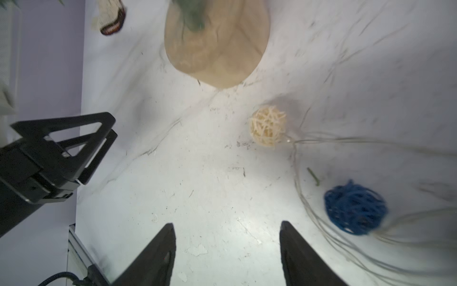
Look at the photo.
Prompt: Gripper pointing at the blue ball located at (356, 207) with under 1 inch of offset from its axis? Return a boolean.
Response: false

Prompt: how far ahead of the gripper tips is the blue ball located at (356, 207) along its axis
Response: 1.0 centimetres

